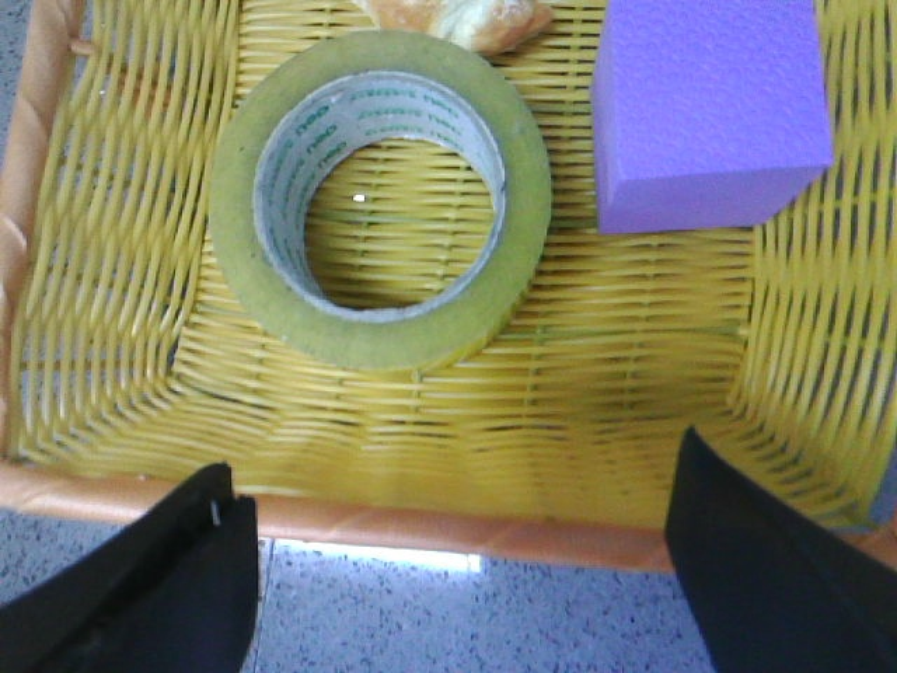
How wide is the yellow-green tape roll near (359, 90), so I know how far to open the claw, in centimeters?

10.9 centimeters

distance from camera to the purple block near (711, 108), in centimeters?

20.5 centimeters

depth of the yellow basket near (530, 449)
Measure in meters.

0.240 meters

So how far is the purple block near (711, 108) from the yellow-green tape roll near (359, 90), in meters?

0.111 meters

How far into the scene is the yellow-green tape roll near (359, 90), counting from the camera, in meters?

0.231 meters

